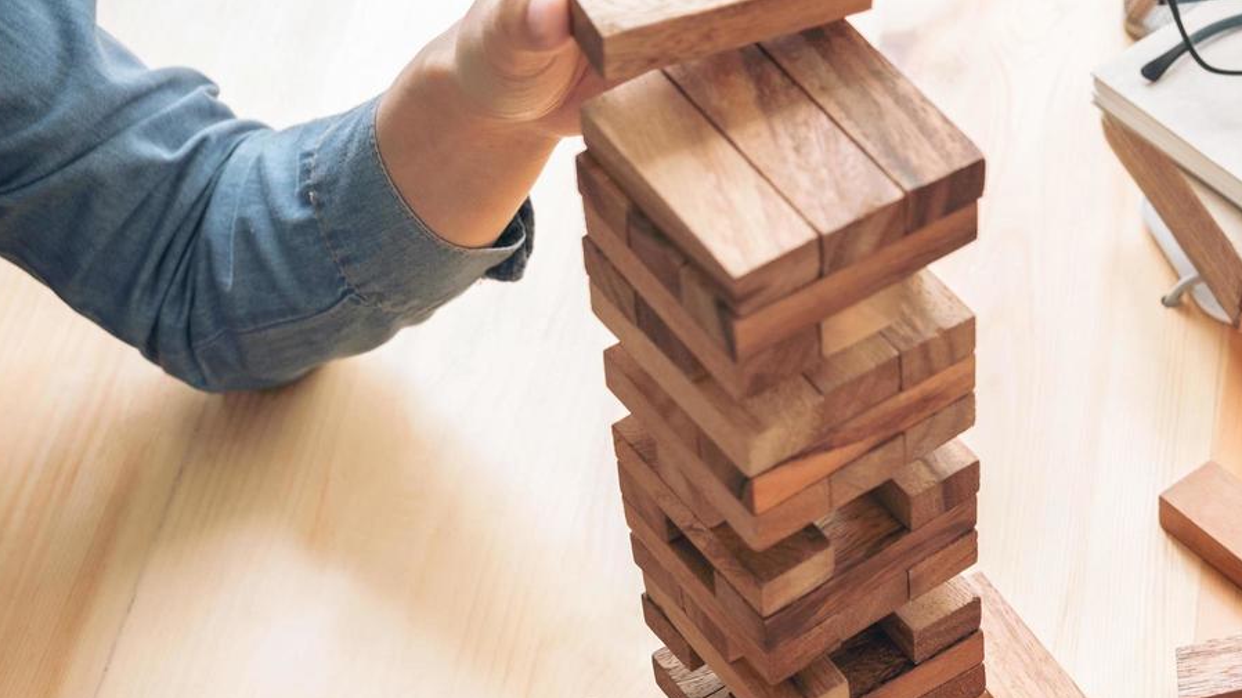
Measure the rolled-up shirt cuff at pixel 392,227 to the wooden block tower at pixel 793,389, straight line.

253 millimetres

